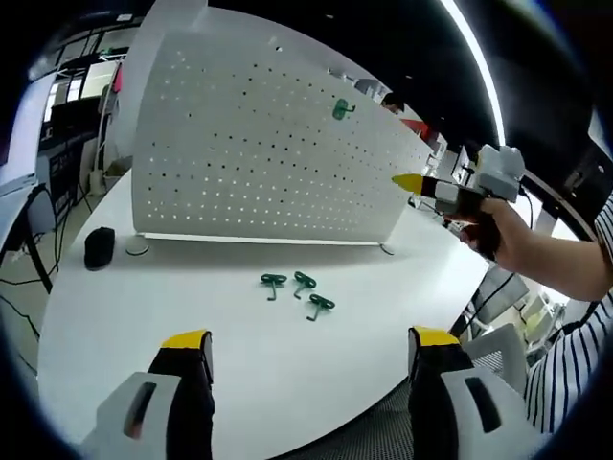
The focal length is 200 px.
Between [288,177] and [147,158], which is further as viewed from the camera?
[288,177]

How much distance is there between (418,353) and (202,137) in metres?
0.36

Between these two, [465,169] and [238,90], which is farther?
[465,169]

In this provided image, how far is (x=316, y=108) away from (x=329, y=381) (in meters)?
0.43

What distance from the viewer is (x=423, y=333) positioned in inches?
3.47

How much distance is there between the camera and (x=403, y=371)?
9.78 inches

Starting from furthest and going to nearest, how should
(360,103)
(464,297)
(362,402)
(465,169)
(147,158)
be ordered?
(465,169), (464,297), (360,103), (147,158), (362,402)

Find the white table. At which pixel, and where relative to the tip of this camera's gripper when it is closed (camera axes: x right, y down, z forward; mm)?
[145,316], offset (-211, 54, 61)

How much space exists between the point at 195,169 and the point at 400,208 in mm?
582

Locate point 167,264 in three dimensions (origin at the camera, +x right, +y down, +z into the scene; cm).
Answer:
(-23.6, 4.5, 27.7)

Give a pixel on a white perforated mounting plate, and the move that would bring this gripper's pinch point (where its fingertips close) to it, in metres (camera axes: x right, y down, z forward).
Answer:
[249,153], offset (-0.098, -0.192, 0.191)

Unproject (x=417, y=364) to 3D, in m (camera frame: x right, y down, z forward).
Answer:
(0.050, 0.058, 0.069)

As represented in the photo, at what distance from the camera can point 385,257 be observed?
23.28 inches

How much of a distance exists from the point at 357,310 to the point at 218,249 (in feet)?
0.94

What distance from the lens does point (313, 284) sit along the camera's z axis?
354mm

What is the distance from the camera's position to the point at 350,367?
240 millimetres

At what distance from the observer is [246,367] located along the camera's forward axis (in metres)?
0.20

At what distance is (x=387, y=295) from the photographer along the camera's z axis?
420mm

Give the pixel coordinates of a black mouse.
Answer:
[99, 247]

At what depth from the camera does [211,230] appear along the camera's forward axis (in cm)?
36.3
